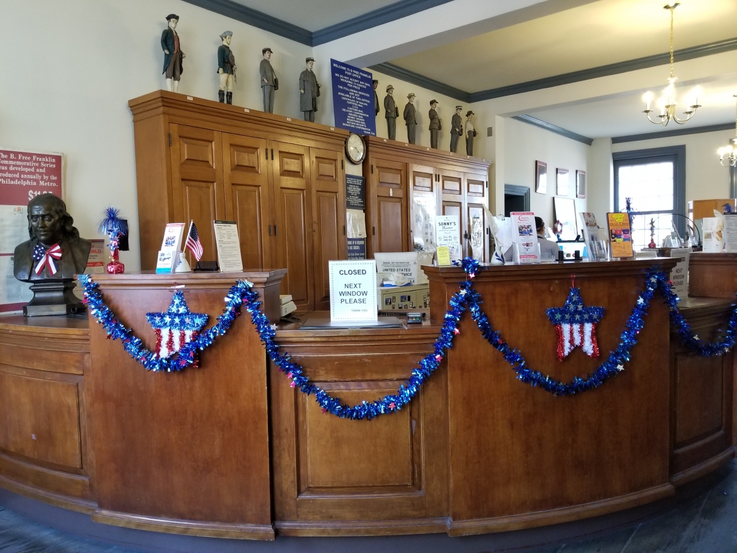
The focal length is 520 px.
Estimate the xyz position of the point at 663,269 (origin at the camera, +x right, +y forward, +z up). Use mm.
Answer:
(1336, 2373, 32)

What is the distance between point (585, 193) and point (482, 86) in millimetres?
4543

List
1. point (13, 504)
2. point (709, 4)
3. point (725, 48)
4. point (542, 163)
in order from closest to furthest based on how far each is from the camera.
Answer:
point (13, 504) < point (709, 4) < point (725, 48) < point (542, 163)

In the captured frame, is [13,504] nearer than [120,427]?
No

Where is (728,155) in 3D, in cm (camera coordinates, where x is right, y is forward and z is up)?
(612, 892, 205)

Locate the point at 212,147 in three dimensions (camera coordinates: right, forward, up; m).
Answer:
(-1.12, 3.77, 0.93)

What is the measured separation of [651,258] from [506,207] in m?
6.10

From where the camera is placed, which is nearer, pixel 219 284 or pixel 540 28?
pixel 219 284

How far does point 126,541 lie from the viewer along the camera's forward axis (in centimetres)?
230

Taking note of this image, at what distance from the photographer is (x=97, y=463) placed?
2.27 metres

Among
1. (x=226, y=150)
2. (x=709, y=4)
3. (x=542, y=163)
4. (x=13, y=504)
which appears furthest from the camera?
(x=542, y=163)

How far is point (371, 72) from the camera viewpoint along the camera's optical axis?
567cm

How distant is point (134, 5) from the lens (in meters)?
3.65

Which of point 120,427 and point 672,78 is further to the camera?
point 672,78

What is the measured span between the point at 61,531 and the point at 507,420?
6.94 ft

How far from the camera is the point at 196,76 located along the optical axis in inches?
160

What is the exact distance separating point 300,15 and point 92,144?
220cm

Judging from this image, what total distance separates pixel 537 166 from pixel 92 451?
777 cm

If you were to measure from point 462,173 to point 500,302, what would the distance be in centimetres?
456

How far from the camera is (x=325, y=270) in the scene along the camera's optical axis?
15.4 feet

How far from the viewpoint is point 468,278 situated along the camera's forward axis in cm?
208

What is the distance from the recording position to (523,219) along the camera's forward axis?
7.80 feet

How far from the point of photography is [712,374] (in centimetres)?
277
